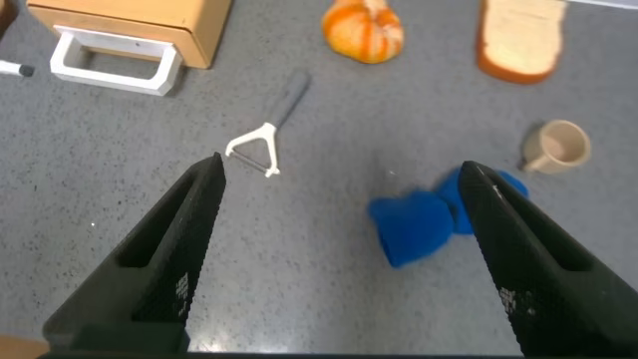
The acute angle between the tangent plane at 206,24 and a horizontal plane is 90°.
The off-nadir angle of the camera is 16°.
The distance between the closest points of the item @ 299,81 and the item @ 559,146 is 0.27 metres.
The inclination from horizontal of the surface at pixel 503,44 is 1°.
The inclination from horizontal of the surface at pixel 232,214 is 0°.
